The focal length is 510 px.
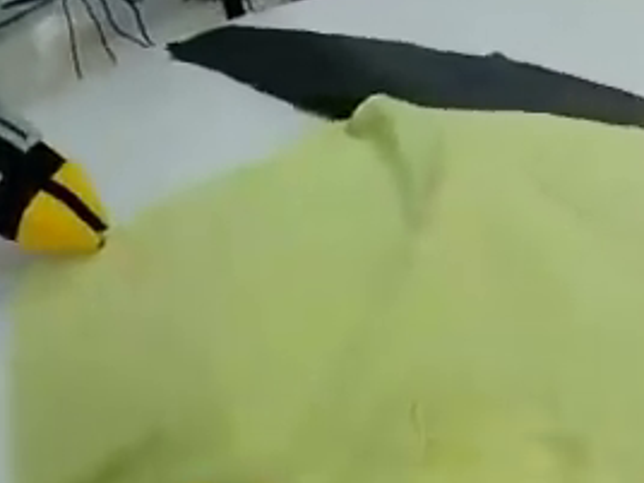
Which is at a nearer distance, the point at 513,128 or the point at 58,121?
the point at 513,128

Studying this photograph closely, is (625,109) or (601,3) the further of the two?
(601,3)

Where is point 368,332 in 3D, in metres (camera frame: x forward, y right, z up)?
(0.191, 0.018, -0.035)

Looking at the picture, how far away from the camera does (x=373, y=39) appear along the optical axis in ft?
1.44

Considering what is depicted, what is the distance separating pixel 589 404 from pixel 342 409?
0.09 m

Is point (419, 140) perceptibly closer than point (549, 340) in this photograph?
No

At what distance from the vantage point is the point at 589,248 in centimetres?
20.3

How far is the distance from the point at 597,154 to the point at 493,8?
0.31 metres

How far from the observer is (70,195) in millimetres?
262

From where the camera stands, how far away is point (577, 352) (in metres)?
0.17

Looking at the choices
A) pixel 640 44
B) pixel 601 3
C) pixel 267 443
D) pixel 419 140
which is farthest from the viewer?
pixel 601 3

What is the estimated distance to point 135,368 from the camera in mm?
199

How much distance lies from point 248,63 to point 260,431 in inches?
14.11

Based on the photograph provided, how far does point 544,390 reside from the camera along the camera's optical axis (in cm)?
15.7

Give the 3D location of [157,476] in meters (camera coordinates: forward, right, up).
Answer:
(0.159, -0.060, -0.081)

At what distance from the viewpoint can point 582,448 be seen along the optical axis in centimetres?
13.8

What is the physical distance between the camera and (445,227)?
0.23m

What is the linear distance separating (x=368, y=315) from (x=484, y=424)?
2.54 inches

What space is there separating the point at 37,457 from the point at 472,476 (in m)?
0.17

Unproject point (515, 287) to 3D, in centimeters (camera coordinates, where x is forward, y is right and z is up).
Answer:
(19.3, 7.8, -1.7)

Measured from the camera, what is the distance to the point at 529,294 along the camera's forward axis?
190 mm

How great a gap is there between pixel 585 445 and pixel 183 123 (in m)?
0.34

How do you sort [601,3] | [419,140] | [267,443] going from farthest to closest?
[601,3] → [419,140] → [267,443]
